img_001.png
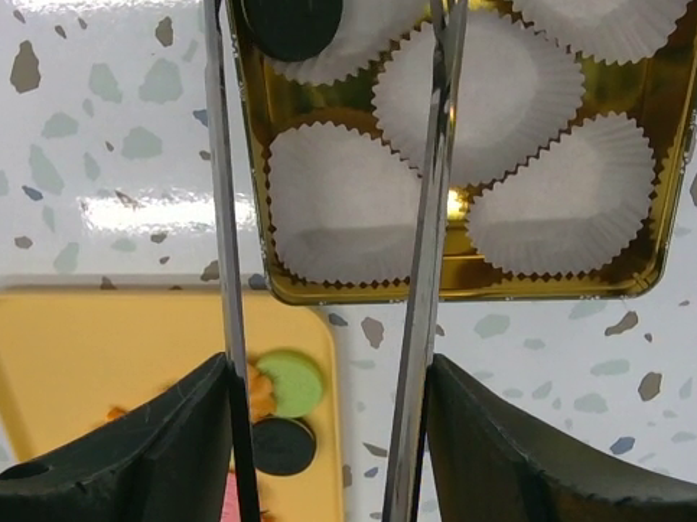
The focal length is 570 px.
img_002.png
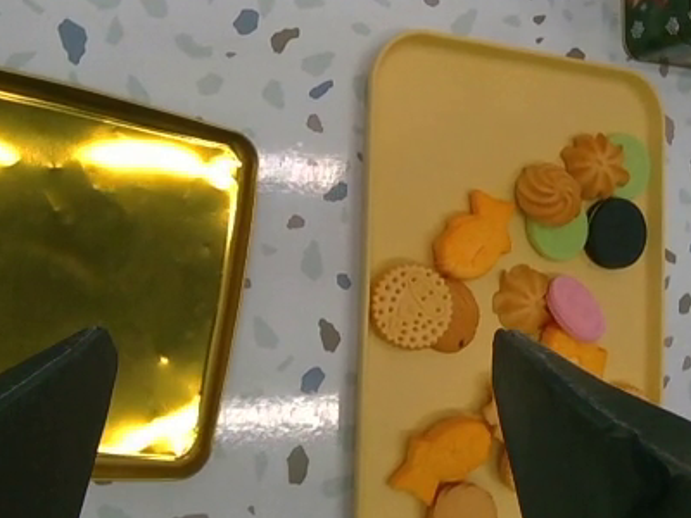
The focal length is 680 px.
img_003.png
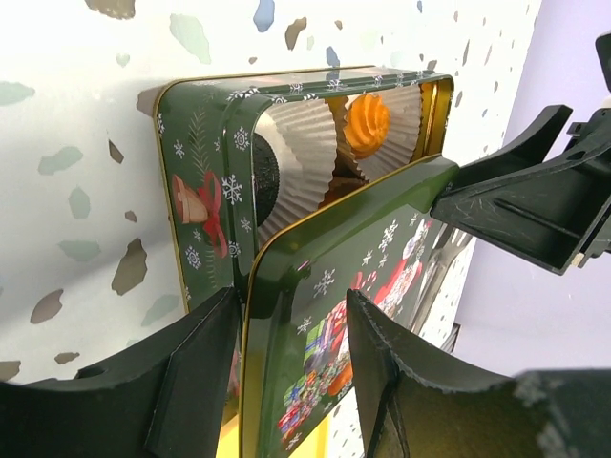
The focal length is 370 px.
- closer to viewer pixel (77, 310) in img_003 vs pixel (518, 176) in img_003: pixel (77, 310) in img_003
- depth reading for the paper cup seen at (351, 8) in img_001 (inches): 9.1
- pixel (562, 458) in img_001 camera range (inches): 3.1
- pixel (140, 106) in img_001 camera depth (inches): 10.9
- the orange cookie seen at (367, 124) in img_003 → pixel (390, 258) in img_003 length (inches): 2.9
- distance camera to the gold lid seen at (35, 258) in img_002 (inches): 12.3
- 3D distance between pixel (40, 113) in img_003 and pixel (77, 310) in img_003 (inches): 3.0
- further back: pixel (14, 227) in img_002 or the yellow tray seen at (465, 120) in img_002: yellow tray seen at (465, 120) in img_002
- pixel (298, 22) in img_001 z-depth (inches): 8.9
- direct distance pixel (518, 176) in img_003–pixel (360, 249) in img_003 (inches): 4.5
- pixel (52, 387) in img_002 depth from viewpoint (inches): 4.5
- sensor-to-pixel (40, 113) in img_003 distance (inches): 4.6
